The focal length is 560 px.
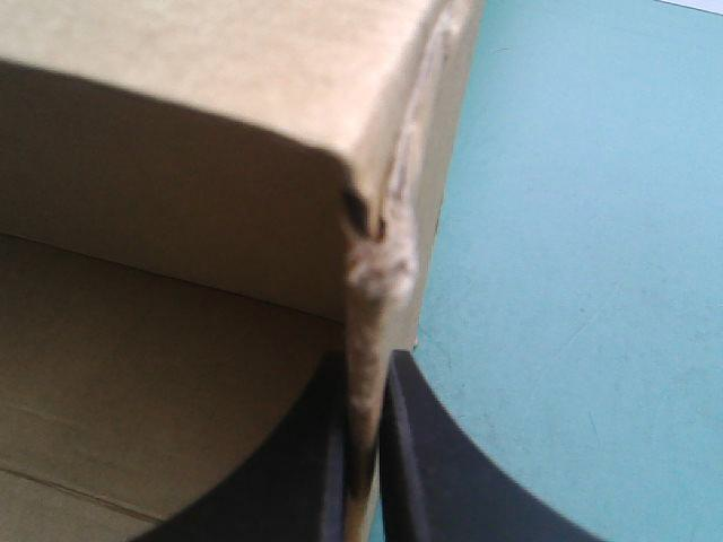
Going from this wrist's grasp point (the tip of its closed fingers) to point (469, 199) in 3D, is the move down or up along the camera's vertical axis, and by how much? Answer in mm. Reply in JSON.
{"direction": "up", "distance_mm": 57}

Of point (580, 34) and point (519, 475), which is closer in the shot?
point (519, 475)

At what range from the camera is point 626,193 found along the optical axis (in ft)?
1.024

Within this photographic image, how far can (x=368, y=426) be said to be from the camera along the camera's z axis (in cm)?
9.5

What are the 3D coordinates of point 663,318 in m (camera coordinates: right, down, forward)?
(0.142, 0.035, 0.264)

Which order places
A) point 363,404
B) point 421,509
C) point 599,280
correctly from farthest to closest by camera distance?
point 599,280, point 363,404, point 421,509

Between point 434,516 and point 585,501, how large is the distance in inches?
7.11

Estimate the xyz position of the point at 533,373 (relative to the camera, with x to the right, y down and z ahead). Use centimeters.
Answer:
(7.6, 5.6, 24.5)

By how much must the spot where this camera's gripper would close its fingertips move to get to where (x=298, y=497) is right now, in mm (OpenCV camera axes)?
(-9, -2, -54)

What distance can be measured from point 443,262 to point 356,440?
189 millimetres

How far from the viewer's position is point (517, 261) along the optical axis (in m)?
0.282

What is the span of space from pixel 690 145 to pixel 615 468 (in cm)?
21.2

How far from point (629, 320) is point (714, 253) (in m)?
0.068

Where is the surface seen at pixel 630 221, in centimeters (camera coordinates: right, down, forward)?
(14.4, -1.2, 30.0)

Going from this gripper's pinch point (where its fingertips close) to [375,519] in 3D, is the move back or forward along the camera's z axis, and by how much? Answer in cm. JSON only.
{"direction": "forward", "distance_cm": 8.4}

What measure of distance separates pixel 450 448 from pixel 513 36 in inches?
14.88

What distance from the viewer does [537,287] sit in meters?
0.272

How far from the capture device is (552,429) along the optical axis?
23.0 cm

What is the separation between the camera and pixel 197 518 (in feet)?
0.205

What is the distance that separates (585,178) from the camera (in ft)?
1.044

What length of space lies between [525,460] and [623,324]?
0.276ft

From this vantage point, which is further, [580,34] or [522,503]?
[580,34]

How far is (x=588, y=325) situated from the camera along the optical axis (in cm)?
26.0

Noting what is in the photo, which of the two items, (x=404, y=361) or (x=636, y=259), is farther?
(x=636, y=259)

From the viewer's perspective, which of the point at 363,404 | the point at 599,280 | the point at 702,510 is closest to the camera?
the point at 363,404

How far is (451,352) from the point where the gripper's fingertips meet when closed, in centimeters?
13.4

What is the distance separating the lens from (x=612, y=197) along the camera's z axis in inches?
12.22
